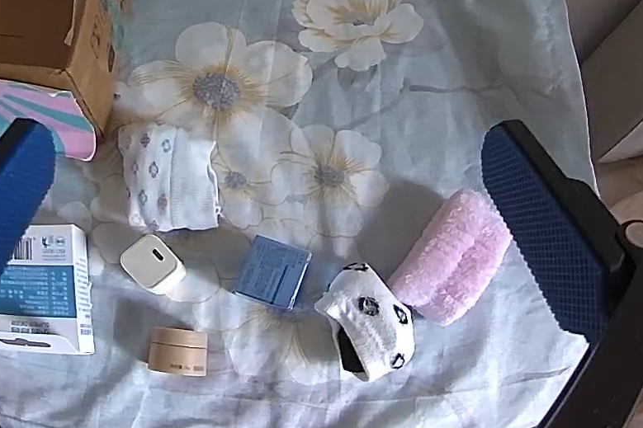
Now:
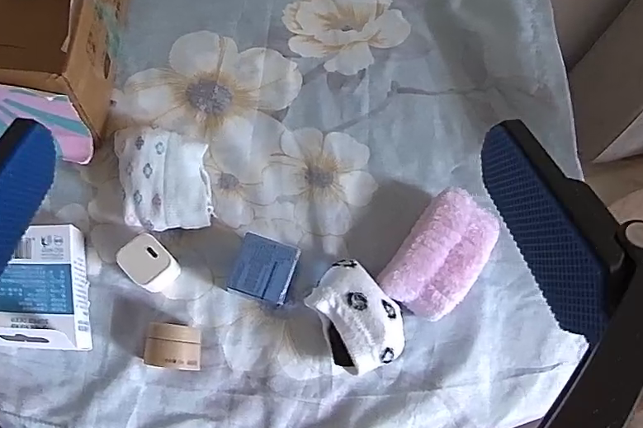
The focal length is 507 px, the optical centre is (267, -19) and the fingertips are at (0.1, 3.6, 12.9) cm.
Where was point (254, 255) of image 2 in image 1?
[263, 258]
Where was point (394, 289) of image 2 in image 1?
[406, 293]
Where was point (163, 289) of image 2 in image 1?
[168, 291]
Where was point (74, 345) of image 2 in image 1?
[77, 349]
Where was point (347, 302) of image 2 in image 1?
[358, 307]
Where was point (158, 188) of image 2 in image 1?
[164, 187]
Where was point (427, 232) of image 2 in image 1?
[441, 235]
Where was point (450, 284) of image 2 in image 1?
[463, 289]
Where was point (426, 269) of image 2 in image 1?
[439, 273]
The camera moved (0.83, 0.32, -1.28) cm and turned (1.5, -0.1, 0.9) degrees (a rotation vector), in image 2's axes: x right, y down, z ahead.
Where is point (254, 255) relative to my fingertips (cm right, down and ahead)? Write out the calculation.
Match in image 1: (263, 258)
Lens distortion: significant, but it mostly cancels in the depth
With the camera's turn undone = (263, 258) rotated by (-1.5, 0.1, -0.9) degrees = (268, 276)
Parallax in y = 276 - 255 = 21 px
Pixels from centre = 276 - (-19) = 295 px
Depth = (focal length * move down - pixels from centre * move ahead) / parallax = (507 * 0.32 - 295 * (-1.28)) / 21 = (162.24 - (-377.6)) / 21 = 539.84 / 21 = 25.7 cm
Right of the camera ~ -0.8 cm
Down from the camera ~ 15.5 cm
Offset = (right, down, depth) - fingertips = (-0.8, 15.5, 25.7) - (0.1, 3.6, 12.9) = (-0.9, 11.9, 12.8) cm
Between the fingers? no
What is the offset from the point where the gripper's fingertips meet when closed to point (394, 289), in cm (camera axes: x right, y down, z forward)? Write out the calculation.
Match in image 1: (406, 293)
Lens distortion: too large to triangulate
Depth ~ 24.8 cm
Right of the camera ~ 7.4 cm
Down from the camera ~ 17.9 cm
Offset = (right, down, depth) - fingertips = (7.4, 17.9, 24.8) - (0.1, 3.6, 12.9) = (7.3, 14.3, 11.9) cm
Between the fingers? no
